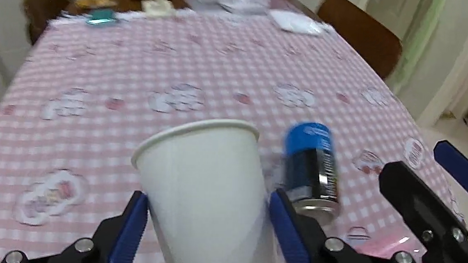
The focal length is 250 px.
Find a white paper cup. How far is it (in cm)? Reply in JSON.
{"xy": [201, 172], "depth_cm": 10.6}
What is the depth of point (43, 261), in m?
0.067
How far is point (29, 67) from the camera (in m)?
0.398
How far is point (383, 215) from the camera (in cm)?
27.7
